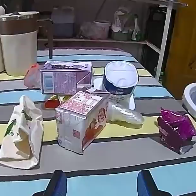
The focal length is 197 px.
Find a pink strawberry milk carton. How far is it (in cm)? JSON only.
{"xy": [81, 120], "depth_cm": 19.7}
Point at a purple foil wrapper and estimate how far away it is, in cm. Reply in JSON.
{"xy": [175, 129], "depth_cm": 22.8}
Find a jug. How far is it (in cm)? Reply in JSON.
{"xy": [19, 44], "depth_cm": 35.4}
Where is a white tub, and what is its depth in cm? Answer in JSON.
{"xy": [121, 80], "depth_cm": 25.6}
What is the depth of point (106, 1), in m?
1.260
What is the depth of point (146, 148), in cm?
24.2
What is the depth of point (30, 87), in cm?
34.3
